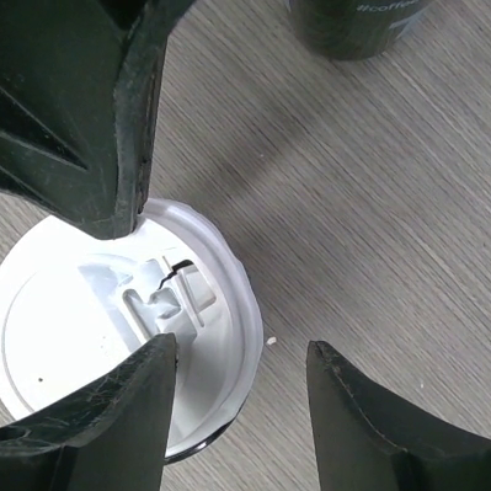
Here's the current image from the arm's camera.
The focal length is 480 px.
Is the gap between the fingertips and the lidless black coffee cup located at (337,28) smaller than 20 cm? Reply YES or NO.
YES

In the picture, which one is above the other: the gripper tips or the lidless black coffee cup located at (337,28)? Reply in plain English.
The lidless black coffee cup located at (337,28) appears above the gripper tips in the picture.

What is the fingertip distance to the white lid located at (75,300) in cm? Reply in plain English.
Looks like 5.4 cm.

